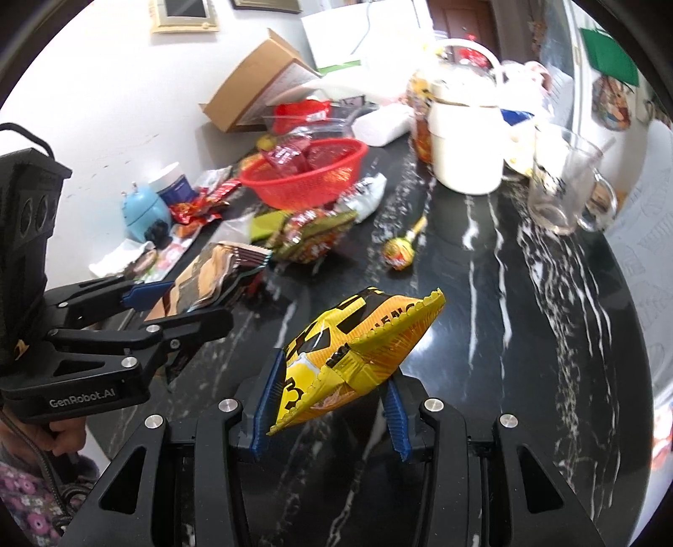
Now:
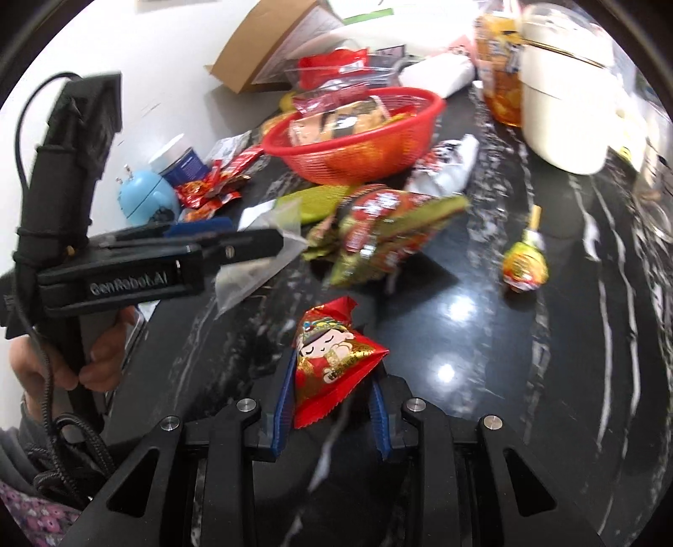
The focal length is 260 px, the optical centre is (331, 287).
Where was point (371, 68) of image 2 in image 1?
[330, 119]
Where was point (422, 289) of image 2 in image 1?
[334, 270]
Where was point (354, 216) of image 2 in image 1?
[291, 223]
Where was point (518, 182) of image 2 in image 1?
[418, 204]
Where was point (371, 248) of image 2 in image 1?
[298, 240]
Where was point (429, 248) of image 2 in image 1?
[341, 245]
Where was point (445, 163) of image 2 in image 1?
[360, 194]
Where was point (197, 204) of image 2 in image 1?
[186, 221]
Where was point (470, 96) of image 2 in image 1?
[408, 140]
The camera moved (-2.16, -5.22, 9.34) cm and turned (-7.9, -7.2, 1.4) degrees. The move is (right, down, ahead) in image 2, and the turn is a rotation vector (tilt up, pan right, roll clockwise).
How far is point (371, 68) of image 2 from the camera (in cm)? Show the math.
In image 1: (330, 119)
Lens distortion: too large to triangulate
Depth by eye ≈ 31.6 cm
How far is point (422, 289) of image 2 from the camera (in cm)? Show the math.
In image 1: (334, 270)
Lens distortion: small
Without the rotation = (334, 270) rotated by (7.9, 7.2, -1.4) degrees = (366, 233)
Parallax in x = 366 - 422 = -56 px
Pixels from centre = 366 - 331 = 35 px
Depth = (focal length × move right - pixels from centre × move ahead) / parallax = (260 × (-2.16) - 35 × 9.34) / (-56) = (-561.6 - 326.9) / (-56) = -888.5 / (-56) = 15.9 cm
